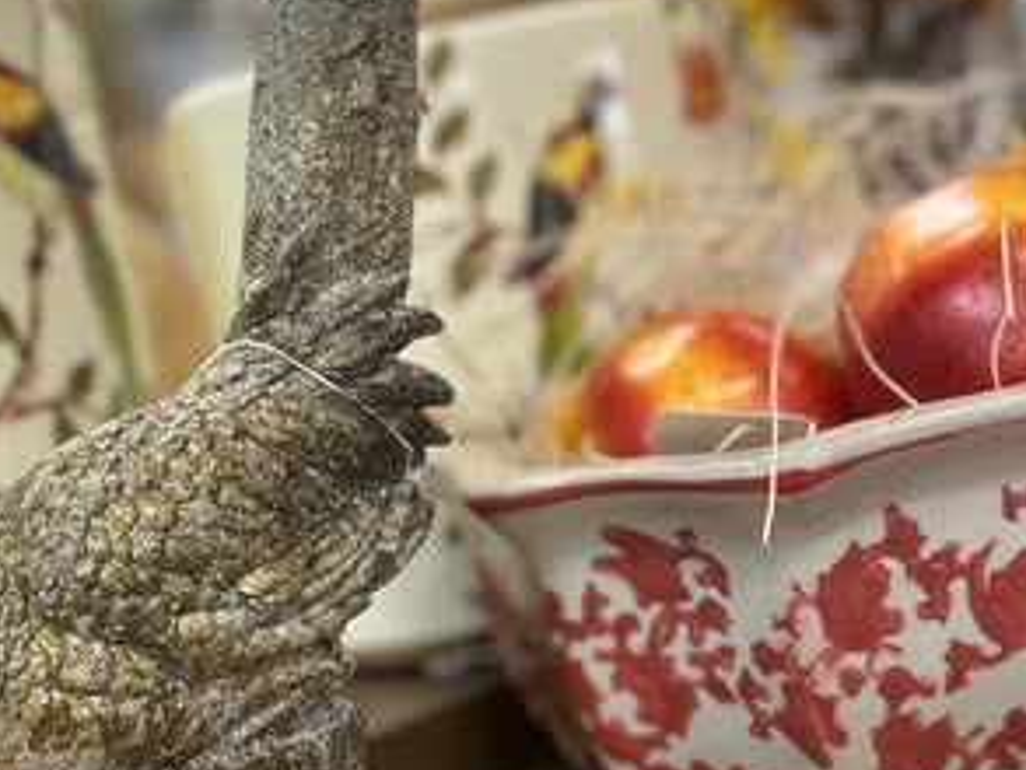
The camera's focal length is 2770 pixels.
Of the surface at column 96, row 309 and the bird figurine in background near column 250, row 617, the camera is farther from the surface at column 96, row 309.
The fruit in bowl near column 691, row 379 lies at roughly 26.5 inches from the camera.
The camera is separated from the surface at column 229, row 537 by 21.8 inches.
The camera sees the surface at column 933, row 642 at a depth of 24.6 inches.
